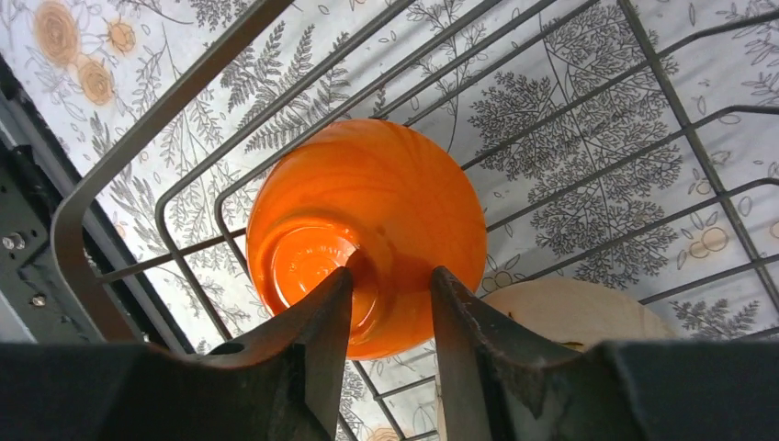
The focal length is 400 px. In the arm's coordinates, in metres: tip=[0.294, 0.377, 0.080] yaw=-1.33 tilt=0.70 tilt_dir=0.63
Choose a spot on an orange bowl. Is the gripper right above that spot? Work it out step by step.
Orange bowl: pixel (366, 202)
Where the gripper would land: (391, 273)
Gap right in the image: about -0.009 m
Gap up in the image: about 0.027 m
Image right, in the arm's axes = (cos(yaw), sin(yaw)) = (cos(-1.33), sin(-1.33)) = (0.238, -0.971)
Image up, in the arm's axes = (-sin(yaw), cos(yaw)) = (0.971, 0.238)
Move = gap right * image right + gap up * image up = -0.009 * (0.238, -0.971) + 0.027 * (0.971, 0.238) = (0.024, 0.015) m
Target = tip + move = (0.294, 0.377) + (0.024, 0.015) = (0.318, 0.392) m
Distance to move = sqrt(0.024^2 + 0.015^2) = 0.028 m
Lined up (within 0.02 m)? 0.028 >= 0.02, so no
